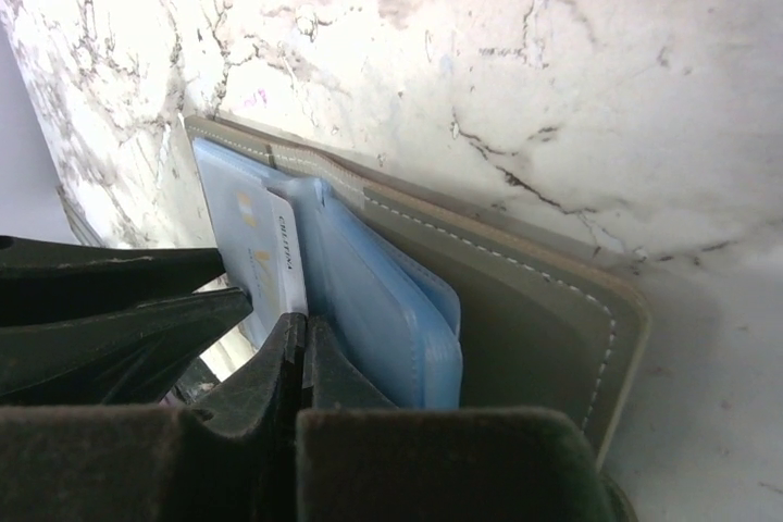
Q1. Suppose a sheet of paper hides the photo's right half. Would most of the silvery-white credit card near (252, 218) be hidden?
A1. no

Q2. With the camera held level facing south, which way from centre lies the silvery-white credit card near (252, 218), east or west?
A2. east

